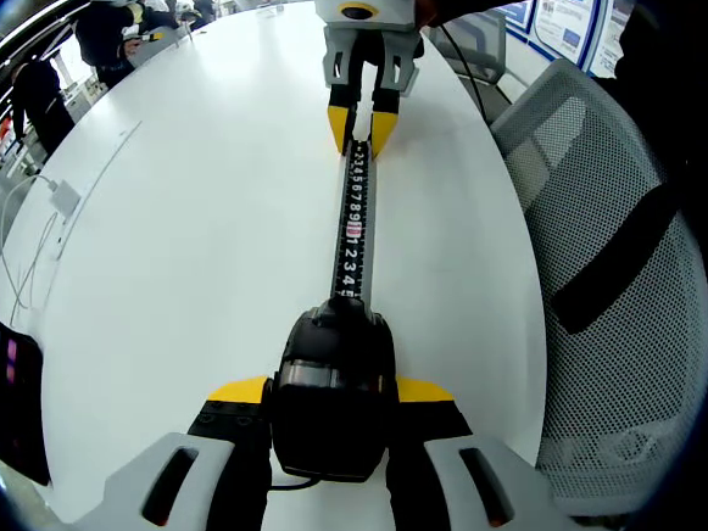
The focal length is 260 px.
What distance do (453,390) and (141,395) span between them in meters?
0.246

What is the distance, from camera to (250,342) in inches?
6.57

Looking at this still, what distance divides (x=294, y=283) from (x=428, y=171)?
169mm

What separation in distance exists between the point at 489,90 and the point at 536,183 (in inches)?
70.93

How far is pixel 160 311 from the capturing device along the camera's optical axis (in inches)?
6.71

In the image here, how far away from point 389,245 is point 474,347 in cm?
10.4

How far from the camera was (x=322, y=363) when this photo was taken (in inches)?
3.07

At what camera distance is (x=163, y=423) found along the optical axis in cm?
13.2

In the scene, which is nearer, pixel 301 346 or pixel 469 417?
pixel 301 346

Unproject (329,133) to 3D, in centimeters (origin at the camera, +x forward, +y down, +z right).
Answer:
(26.1, -14.8, -2.6)

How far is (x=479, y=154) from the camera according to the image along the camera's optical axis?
0.257m

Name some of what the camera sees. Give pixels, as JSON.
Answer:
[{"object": "grey mesh chair", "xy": [601, 269]}]

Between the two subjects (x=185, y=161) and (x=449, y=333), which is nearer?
(x=449, y=333)

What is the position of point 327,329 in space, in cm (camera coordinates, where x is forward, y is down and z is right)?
(8.7, 2.2, -0.9)

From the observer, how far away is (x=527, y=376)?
160mm

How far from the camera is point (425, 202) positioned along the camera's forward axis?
8.76 inches

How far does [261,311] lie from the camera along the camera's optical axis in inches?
6.98

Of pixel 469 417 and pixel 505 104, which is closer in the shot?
pixel 469 417
